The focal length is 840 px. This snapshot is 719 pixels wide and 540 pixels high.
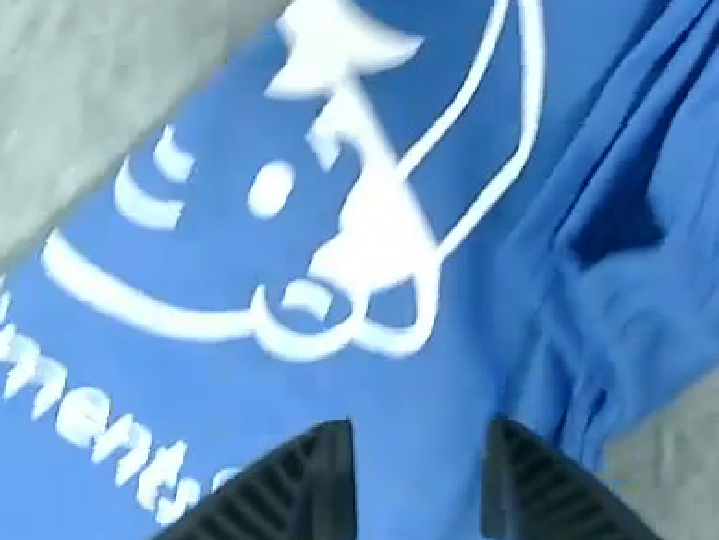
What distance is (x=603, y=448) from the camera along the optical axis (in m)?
0.206

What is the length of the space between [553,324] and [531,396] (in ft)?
0.063

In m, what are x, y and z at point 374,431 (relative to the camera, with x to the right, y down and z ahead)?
(0.004, 0.041, 0.210)

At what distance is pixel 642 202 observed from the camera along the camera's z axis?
0.604 ft

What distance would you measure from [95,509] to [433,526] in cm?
9.1

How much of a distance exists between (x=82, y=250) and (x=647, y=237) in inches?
5.28

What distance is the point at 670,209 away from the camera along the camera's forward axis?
181 millimetres

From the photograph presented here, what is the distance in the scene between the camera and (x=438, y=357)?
0.204 m

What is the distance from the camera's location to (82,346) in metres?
0.216

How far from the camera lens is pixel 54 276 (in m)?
0.211

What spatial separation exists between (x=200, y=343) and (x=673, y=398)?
0.382 ft

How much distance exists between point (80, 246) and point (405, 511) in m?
0.105

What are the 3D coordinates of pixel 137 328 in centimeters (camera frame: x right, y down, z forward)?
(-5.6, 1.5, 21.3)

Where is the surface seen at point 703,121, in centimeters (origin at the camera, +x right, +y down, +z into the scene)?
(7.2, -3.1, 17.5)

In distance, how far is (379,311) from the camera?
20.3cm

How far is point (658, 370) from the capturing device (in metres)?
0.196

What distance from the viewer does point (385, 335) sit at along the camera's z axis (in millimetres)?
204
